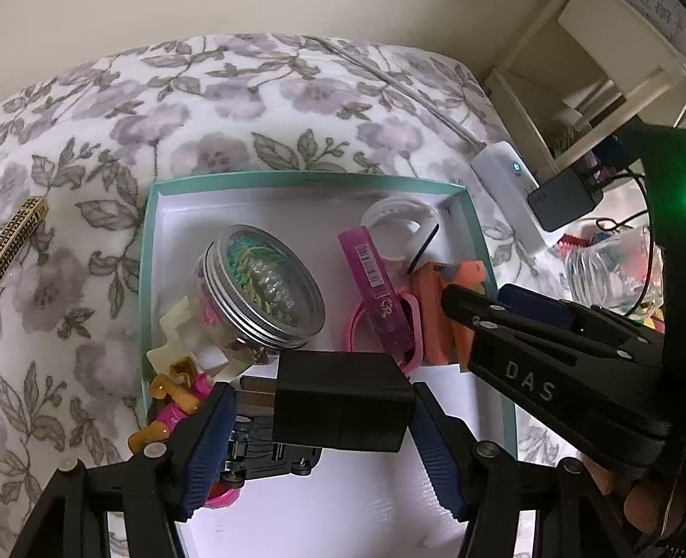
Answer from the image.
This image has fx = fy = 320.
Distance from the teal-rimmed box at x=150, y=282 to the black plug adapter at x=340, y=405?
13.4 centimetres
Is it the case that the spot at x=414, y=256 lies farther from the camera than the teal-rimmed box at x=150, y=282?
Yes
Is the spot at x=167, y=173 less than 26 centimetres away from where the picture was taken?
Yes
whats closer to the camera the spot at x=151, y=195 or the black plug adapter at x=340, y=405
The black plug adapter at x=340, y=405
In this image, which is closer: the spot at x=307, y=520 or the spot at x=525, y=395?
The spot at x=525, y=395
